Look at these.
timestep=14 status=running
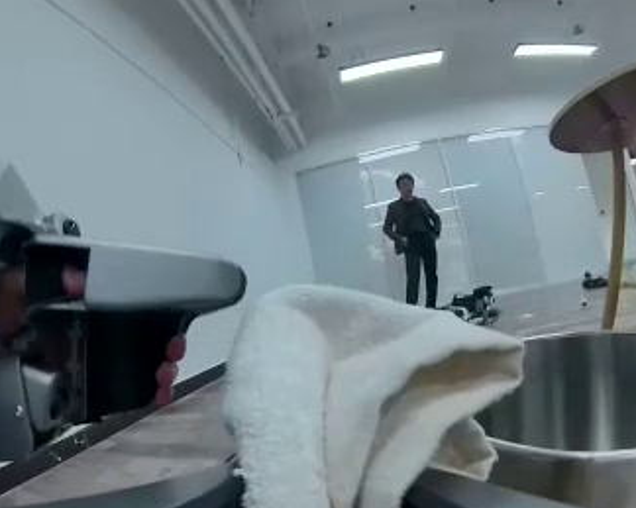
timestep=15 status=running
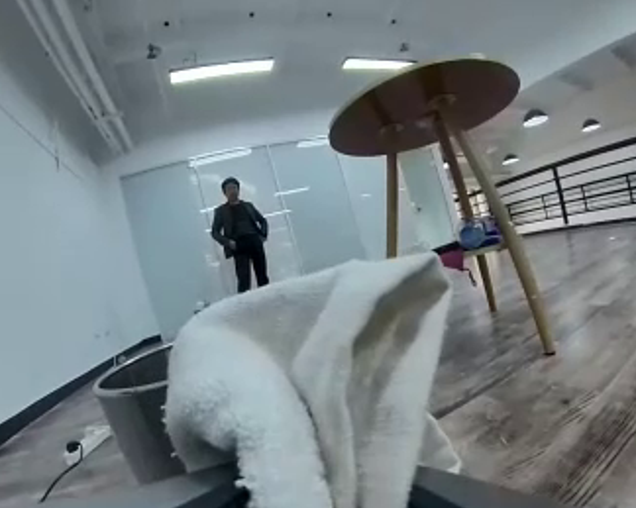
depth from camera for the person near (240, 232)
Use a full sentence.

From where the picture was taken, the person near (240, 232) is about 320cm away.

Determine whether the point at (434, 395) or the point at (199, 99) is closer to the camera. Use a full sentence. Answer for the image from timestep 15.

Of the point at (199, 99) and the point at (434, 395), the one nearer the lens is the point at (434, 395).

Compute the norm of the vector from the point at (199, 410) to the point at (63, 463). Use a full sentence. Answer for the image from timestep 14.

Measured point to point, the point at (199, 410) and the point at (63, 463) are 60cm apart.

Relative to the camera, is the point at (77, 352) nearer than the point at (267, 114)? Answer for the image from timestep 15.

yes

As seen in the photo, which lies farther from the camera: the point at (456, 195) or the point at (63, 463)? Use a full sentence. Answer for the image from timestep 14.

In terms of distance to the camera, between the point at (456, 195) and the point at (63, 463) the larger belongs to the point at (456, 195).

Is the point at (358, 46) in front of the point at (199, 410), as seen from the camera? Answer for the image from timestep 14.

no

